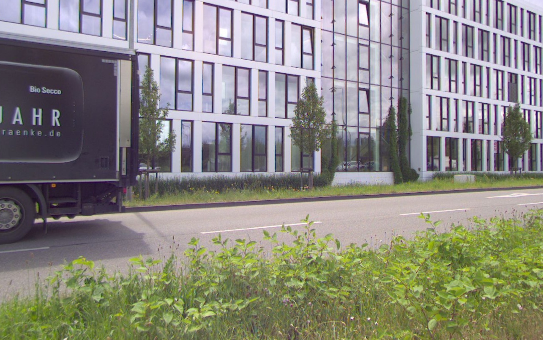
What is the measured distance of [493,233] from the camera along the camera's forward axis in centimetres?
570

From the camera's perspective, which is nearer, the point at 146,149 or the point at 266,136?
the point at 146,149

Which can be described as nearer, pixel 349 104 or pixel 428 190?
pixel 428 190

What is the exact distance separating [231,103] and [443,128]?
66.4ft

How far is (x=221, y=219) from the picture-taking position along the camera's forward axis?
9.31 meters

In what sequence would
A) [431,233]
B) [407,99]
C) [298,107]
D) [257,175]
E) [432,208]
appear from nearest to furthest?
[431,233]
[432,208]
[298,107]
[257,175]
[407,99]

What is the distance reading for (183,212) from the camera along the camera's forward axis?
1023 cm

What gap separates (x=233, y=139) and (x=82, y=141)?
19056mm

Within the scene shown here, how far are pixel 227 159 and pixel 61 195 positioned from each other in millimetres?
17544

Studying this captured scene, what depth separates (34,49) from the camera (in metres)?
6.78

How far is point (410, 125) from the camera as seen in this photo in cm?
3778

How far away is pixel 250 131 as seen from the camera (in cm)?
2738

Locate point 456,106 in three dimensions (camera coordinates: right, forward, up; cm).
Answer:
(1735, 4009, 577)

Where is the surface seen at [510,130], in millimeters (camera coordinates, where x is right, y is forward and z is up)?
(19513, 35336, 3175)

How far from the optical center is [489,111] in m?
43.3

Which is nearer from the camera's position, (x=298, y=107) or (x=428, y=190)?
(x=428, y=190)

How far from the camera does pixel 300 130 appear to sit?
24.4 metres

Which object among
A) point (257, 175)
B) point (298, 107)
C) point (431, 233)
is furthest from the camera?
point (257, 175)

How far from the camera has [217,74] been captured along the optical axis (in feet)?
83.7

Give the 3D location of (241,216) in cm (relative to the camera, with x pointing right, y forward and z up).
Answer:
(-71, 974, -104)

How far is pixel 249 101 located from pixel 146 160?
63.6ft

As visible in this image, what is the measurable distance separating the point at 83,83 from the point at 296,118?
17.7 metres

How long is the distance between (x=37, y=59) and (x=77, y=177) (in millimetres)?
2065
